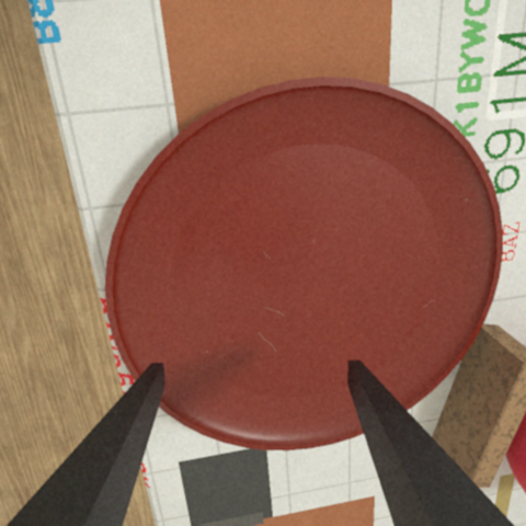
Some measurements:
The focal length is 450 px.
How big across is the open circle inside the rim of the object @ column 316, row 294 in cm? 16.1 centimeters
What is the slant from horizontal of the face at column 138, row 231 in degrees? 24 degrees
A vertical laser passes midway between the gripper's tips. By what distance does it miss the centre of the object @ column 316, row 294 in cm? 3.2 centimeters
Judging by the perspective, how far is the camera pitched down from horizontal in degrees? 65 degrees
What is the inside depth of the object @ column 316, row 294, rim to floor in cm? 0.9 centimeters
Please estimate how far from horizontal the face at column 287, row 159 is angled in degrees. 0 degrees
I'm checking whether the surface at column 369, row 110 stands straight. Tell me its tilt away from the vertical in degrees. 67 degrees
